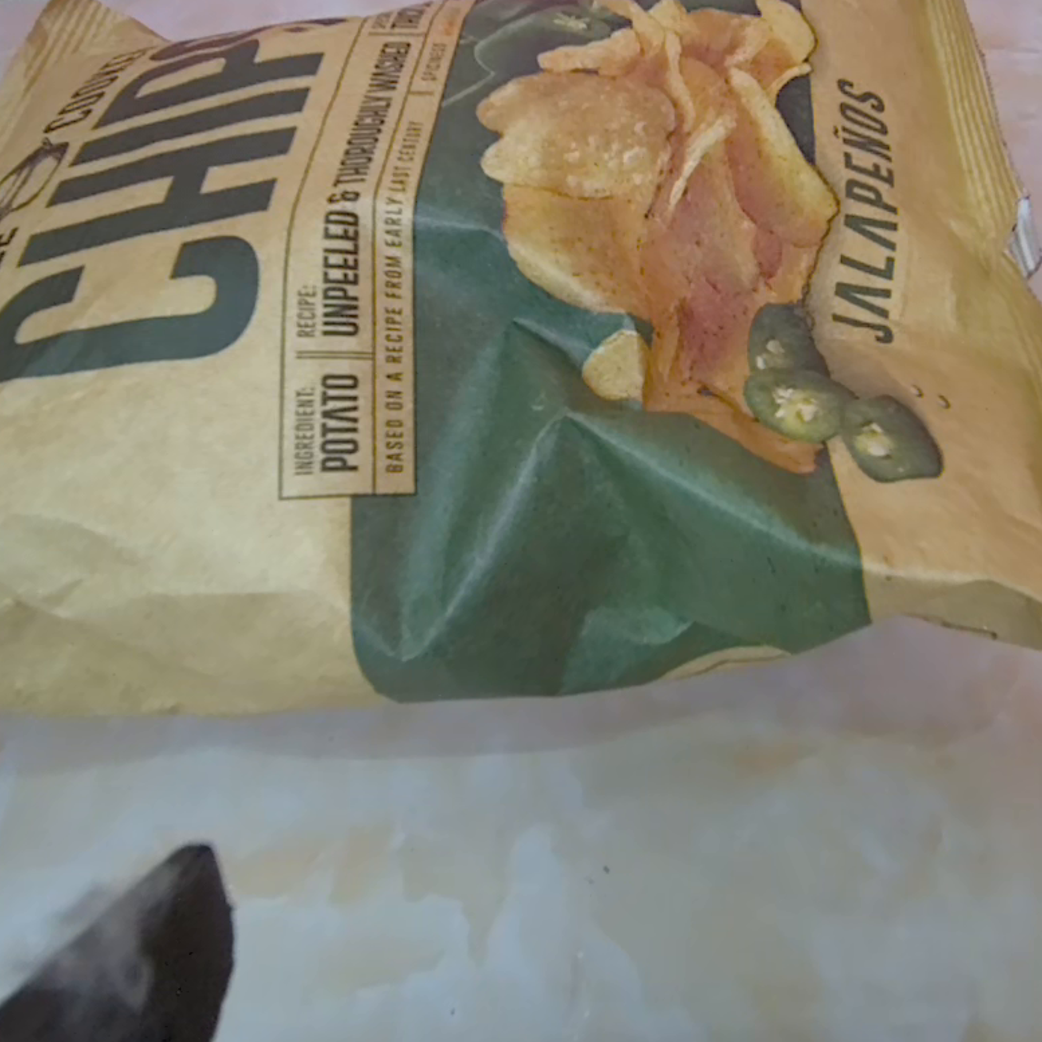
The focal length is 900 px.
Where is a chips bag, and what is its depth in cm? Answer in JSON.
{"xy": [464, 348], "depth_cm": 15.1}
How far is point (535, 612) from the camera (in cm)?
14.6
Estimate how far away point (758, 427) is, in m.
0.149
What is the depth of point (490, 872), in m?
0.166
